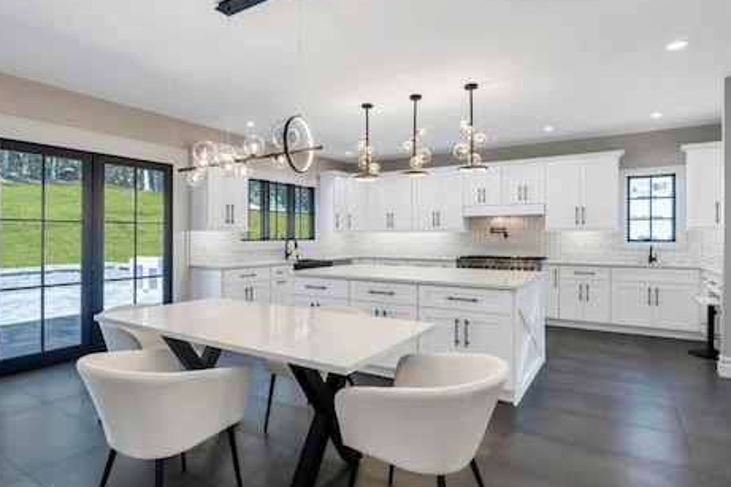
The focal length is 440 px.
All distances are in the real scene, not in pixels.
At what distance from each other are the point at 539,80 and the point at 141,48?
3.34 metres

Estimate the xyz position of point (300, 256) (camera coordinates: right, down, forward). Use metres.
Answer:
(-1.09, 0.21, 7.23)

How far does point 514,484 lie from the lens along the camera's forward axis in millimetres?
2247

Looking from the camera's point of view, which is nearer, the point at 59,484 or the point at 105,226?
the point at 59,484

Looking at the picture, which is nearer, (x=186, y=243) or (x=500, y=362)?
(x=500, y=362)

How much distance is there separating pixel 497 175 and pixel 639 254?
2.15 metres

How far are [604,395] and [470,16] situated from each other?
296 centimetres

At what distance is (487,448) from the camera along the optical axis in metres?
2.62

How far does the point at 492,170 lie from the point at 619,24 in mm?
3719

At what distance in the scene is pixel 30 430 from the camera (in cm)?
271

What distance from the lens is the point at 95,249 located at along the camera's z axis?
14.2 feet

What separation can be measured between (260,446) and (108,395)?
115 cm

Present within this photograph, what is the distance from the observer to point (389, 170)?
817 cm

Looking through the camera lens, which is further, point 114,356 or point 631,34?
point 631,34

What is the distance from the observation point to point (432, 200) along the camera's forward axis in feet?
24.0

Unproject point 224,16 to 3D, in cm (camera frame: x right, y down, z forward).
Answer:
(-91, -145, 277)

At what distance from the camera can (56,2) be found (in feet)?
8.36

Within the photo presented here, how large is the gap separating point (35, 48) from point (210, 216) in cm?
241

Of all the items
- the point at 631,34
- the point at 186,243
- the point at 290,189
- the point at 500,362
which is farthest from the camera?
the point at 290,189

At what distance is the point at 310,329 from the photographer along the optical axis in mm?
2265

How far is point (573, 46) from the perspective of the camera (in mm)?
3335

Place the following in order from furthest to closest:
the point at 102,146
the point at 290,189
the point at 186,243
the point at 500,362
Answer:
the point at 290,189
the point at 186,243
the point at 102,146
the point at 500,362

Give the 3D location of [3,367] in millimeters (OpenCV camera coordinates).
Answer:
(-3156, 1076, 3706)
